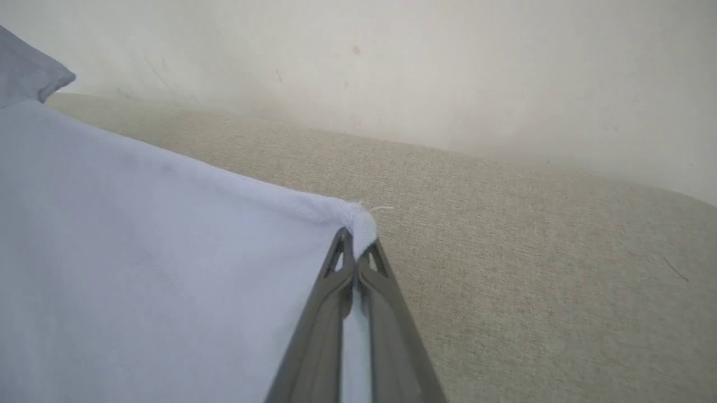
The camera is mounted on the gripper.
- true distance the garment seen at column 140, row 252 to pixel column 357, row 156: 202 millimeters
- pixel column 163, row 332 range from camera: 171 millimeters
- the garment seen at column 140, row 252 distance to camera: 206 millimeters
